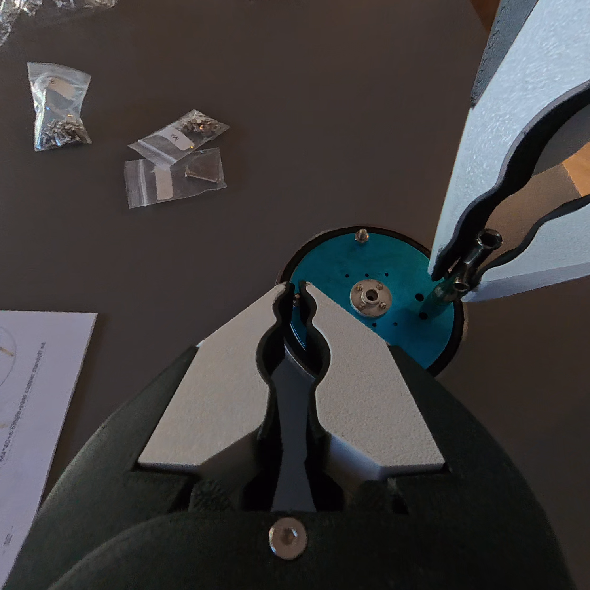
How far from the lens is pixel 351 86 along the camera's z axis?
27.6 cm

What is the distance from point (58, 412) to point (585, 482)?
252mm

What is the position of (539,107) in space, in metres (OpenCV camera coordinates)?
(0.067, -0.050, 0.090)

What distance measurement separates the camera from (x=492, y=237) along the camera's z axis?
4.68 inches

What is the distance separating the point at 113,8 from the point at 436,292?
401mm

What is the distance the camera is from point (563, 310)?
0.181 meters

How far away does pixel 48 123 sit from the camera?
0.238 metres

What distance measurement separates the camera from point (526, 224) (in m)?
0.211

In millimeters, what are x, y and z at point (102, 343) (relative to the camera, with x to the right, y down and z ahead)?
(-103, 27, 171)

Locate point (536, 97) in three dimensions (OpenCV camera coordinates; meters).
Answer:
(0.066, -0.053, 0.090)

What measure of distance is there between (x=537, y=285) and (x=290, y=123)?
211 millimetres

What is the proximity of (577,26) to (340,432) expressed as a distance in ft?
0.363

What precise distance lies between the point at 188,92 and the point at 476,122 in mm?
243

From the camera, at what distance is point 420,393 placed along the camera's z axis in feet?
0.256

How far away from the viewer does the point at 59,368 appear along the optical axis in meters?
0.164

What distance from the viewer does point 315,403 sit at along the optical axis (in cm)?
7.6

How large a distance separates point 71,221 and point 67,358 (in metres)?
0.093

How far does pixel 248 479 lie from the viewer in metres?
0.073
